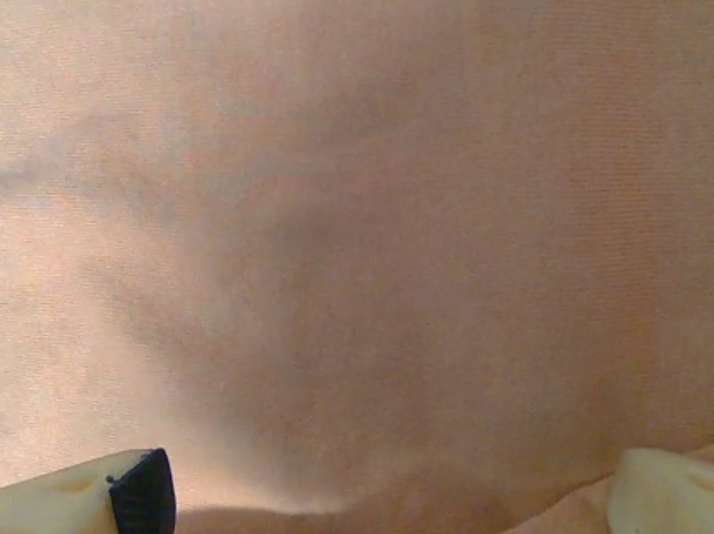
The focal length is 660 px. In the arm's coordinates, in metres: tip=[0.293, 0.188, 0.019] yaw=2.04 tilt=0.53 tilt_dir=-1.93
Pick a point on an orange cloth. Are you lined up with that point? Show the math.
Orange cloth: pixel (406, 173)
Going straight down, the gripper lands at: (417, 455)
Offset right in the picture: about -0.001 m
Offset up in the picture: about 0.044 m
Picture right, in the arm's axes = (cos(yaw), sin(yaw)) = (cos(2.04), sin(2.04)) = (-0.452, 0.892)
Picture up, in the arm's axes = (-sin(yaw), cos(yaw)) = (-0.892, -0.452)
Move = offset right * picture right + offset up * picture up = -0.001 * (-0.452, 0.892) + 0.044 * (-0.892, -0.452) = (-0.039, -0.021) m
Goal = tip + move = (0.293, 0.188) + (-0.039, -0.021) = (0.254, 0.167) m
Distance to move = sqrt((-0.039)^2 + (-0.021)^2) = 0.044 m
Lined up (within 0.02 m)? 0.044 >= 0.02, so no
